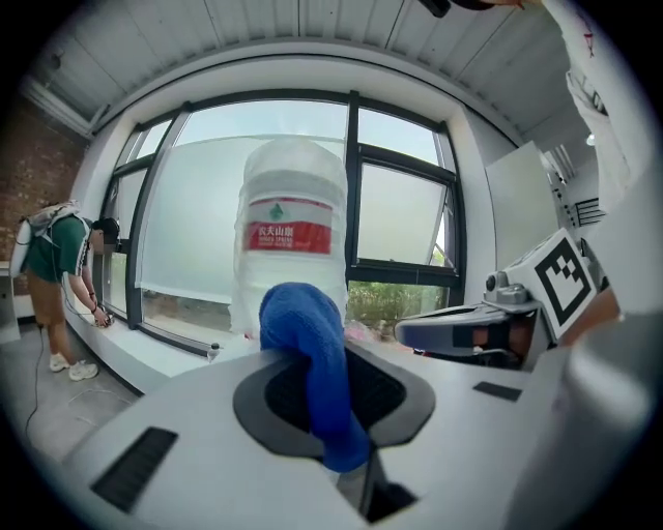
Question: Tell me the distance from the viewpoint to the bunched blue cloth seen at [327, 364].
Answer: 0.081 m

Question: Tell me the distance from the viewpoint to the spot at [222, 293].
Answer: 0.815 m

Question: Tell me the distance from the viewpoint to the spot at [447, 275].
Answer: 0.903 m

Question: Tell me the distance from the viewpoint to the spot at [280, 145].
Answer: 0.224 m

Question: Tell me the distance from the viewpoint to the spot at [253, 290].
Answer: 0.231 m

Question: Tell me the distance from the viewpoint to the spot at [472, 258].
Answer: 0.902 m

